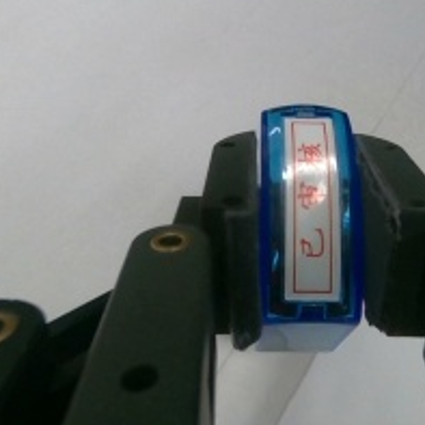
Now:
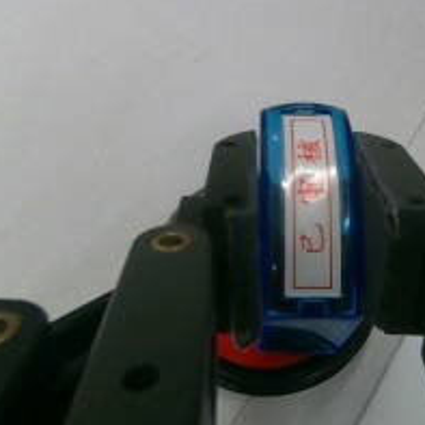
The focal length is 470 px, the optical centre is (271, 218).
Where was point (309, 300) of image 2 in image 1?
moved
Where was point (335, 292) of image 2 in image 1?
moved
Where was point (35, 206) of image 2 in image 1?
[82, 208]
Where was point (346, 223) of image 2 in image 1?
moved
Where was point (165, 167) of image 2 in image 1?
[175, 182]
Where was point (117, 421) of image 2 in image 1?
on the gripper
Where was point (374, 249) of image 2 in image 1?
on the gripper
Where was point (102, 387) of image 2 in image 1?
on the gripper
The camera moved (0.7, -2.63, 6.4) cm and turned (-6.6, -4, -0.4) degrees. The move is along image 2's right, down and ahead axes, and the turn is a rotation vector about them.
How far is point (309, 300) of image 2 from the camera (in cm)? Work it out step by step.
Match in image 1: it moved, so can't triangulate
Estimated depth ≈ 9.4 cm
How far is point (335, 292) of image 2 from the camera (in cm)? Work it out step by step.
Match in image 1: it moved, so can't triangulate
Estimated depth ≈ 9.4 cm
